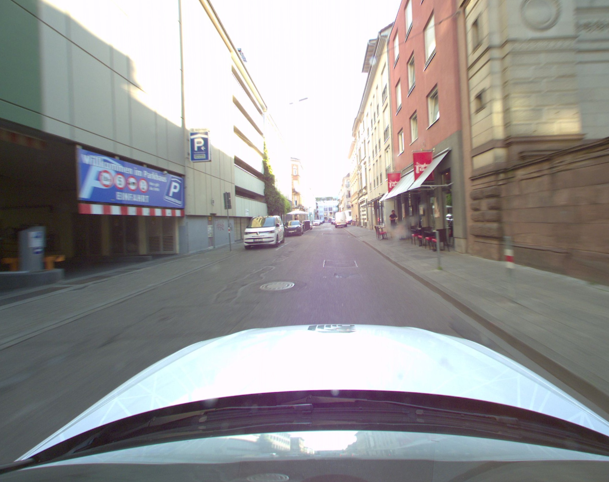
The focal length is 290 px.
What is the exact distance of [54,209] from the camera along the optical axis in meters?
15.4

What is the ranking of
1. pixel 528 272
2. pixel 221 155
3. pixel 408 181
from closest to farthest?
pixel 528 272, pixel 408 181, pixel 221 155

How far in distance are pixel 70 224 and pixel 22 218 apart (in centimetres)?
243

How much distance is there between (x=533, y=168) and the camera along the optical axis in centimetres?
598

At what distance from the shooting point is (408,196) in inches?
639

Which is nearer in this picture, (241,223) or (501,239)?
(501,239)

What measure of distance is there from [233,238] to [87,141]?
13502mm

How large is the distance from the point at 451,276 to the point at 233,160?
61.7 ft

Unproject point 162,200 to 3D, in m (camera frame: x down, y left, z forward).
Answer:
(-1.79, 6.16, 12.97)

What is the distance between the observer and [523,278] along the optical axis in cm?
554

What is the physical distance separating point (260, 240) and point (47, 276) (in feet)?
29.9

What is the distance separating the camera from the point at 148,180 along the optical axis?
39.1ft

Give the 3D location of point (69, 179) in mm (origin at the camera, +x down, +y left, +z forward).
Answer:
(-2756, 10342, 13384)

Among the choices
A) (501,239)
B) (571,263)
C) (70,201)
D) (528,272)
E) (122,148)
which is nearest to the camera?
(571,263)

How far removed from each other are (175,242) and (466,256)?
517 inches

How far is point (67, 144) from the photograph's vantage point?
28.5ft

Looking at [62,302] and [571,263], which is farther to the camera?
[62,302]

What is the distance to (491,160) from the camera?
7.51 metres

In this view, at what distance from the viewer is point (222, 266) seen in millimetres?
10786

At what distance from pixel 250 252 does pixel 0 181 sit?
13.1 metres

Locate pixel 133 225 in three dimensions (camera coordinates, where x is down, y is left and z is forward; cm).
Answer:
(-82, 855, 1520)

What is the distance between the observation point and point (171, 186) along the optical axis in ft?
44.6

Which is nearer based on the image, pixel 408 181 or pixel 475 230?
pixel 475 230
